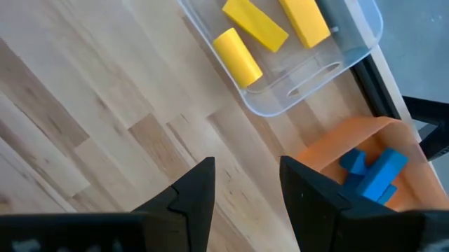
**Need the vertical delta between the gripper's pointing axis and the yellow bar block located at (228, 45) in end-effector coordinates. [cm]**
About 5 cm up.

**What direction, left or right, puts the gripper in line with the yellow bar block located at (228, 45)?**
For the yellow bar block located at (228, 45), it's left.

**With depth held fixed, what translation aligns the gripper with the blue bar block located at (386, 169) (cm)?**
Adjust 18 cm to the right and 9 cm down.

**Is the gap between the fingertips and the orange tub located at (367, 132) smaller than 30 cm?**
Yes

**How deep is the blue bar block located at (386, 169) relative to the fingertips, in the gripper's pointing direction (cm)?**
Looks like 14 cm.

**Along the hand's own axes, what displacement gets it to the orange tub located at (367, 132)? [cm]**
In the tool frame, the offset from the fingertips to the orange tub located at (367, 132) is 14 cm to the right, 4 cm down and 13 cm forward.

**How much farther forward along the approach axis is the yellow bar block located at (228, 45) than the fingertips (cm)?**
Around 16 cm to go.

